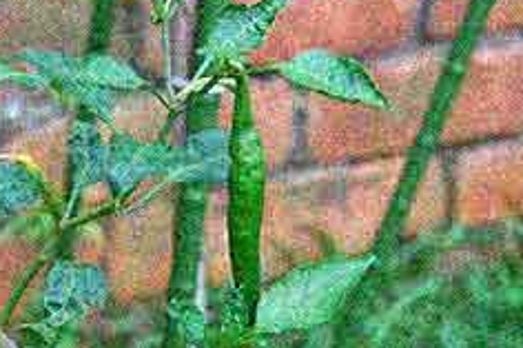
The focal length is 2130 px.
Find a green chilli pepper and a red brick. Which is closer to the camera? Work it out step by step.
Green chilli pepper: at (247, 198), depth ≈ 84.2 cm
Red brick: at (326, 213), depth ≈ 146.0 cm
Compare the depths: 84.2 < 146.0
Closer to the camera: green chilli pepper
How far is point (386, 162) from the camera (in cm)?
146.4
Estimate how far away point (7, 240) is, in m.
1.334
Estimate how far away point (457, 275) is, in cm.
154.1
